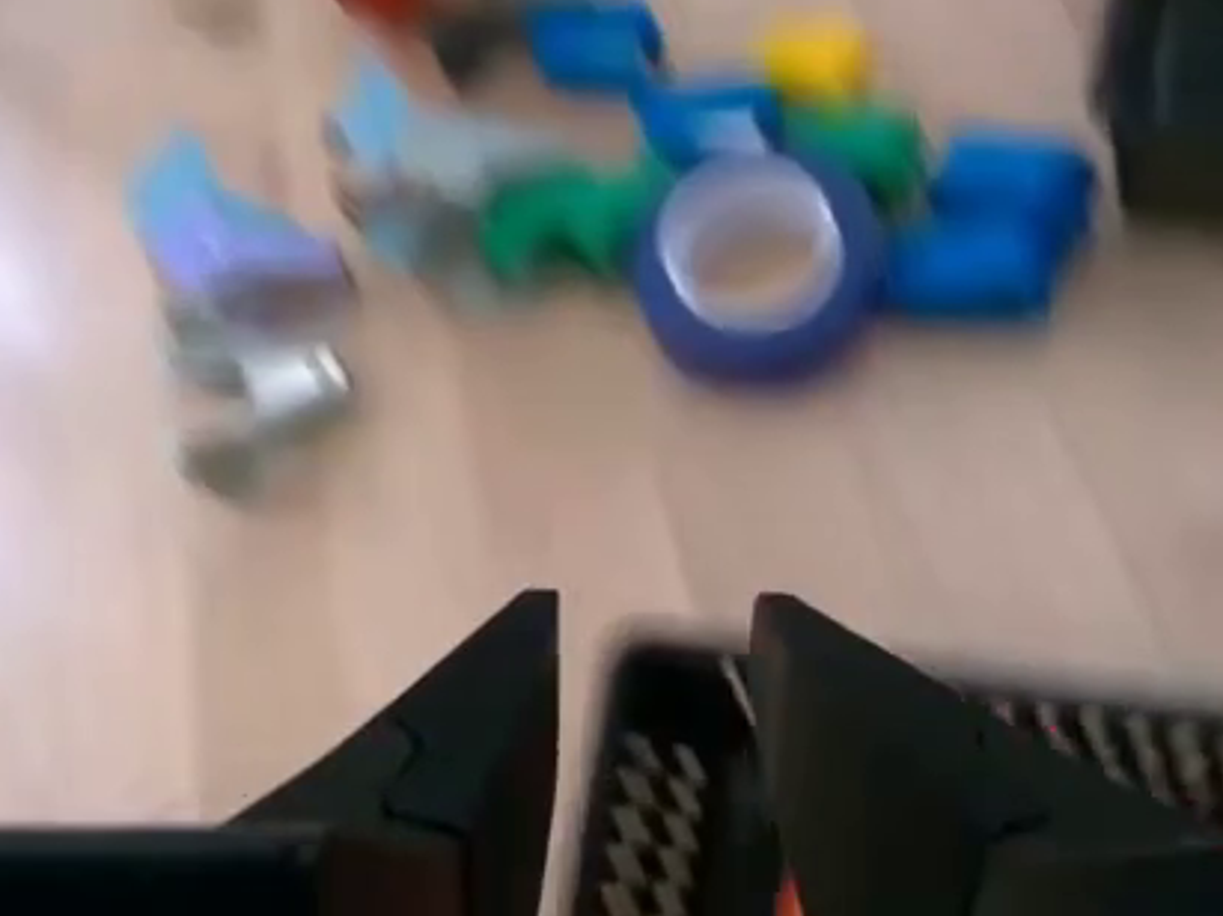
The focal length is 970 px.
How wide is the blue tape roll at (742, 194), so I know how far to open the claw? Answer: About 0.059 m across.
